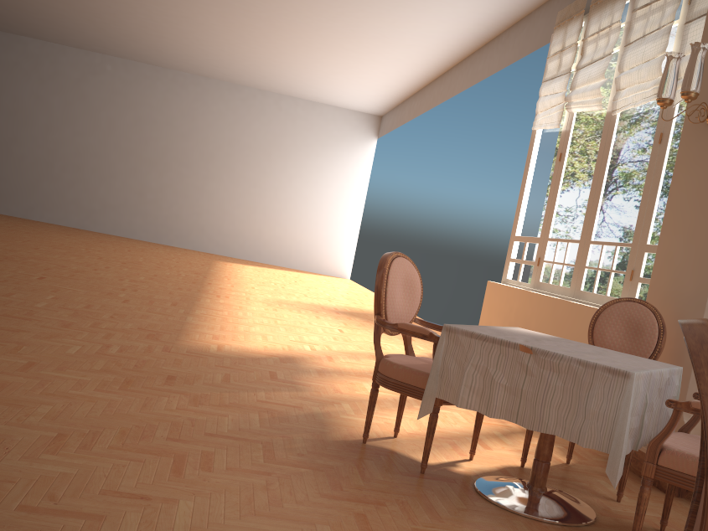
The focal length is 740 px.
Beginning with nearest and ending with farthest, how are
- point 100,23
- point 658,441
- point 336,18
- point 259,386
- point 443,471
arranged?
point 658,441
point 443,471
point 259,386
point 336,18
point 100,23

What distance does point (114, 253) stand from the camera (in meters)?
11.9

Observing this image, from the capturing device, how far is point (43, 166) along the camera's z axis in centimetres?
1675

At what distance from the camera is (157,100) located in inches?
671

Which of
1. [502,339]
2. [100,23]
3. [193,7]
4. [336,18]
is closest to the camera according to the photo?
[502,339]

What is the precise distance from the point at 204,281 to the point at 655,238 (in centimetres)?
644

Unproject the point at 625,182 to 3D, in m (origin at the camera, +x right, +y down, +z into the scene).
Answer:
(2.08, -0.64, 5.73)

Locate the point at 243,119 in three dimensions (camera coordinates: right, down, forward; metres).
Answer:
(-2.59, -3.42, 17.37)

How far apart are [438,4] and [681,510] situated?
719 centimetres

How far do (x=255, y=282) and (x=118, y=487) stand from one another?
9273 millimetres

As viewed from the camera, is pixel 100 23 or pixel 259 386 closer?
pixel 259 386

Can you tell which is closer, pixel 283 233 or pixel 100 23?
pixel 100 23

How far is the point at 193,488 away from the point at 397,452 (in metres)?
1.23

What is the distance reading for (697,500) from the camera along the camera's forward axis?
118 centimetres

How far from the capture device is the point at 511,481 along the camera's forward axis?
10.6ft

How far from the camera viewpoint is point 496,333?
10.1 ft

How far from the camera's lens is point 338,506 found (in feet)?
8.71

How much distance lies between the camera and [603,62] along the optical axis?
635 cm

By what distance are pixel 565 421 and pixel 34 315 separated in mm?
3881

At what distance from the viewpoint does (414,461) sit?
343 centimetres

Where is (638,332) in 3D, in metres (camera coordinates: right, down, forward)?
(1.46, 0.35, 3.84)

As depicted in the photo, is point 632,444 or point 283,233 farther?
point 283,233

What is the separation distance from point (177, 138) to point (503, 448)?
14.6 metres
